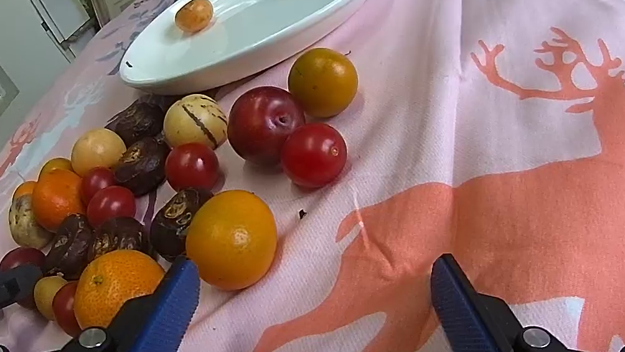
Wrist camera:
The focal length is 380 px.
### Which direction, right or left as seen in the image, should the big mandarin at (56,196) be nudged to get it closer to the orange at (233,232)?
right

### From the camera, which is not to the left of the other, the big mandarin at (56,196) or the small red fruit at (312,156)?
the small red fruit

### Would a person facing the camera need to reach to their left to get the pink cloth at (624,184)?
yes

